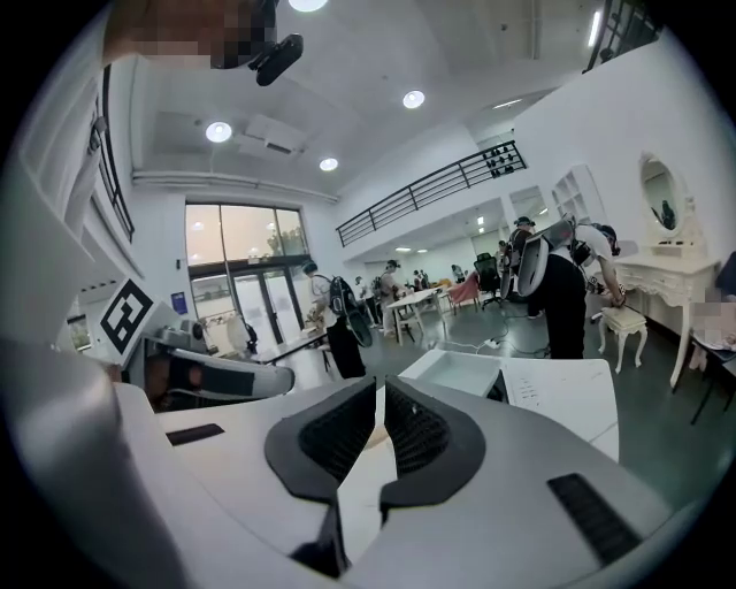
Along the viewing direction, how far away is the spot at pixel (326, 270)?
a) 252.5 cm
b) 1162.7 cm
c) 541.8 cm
c
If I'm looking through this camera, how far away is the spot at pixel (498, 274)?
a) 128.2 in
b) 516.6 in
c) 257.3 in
a
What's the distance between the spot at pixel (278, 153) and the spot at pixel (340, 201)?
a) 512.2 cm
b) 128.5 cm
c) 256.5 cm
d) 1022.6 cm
c
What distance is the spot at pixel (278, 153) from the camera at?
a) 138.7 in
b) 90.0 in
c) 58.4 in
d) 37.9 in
a
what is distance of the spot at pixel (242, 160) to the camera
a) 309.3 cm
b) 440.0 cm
a
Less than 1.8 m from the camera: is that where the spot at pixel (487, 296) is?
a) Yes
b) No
b
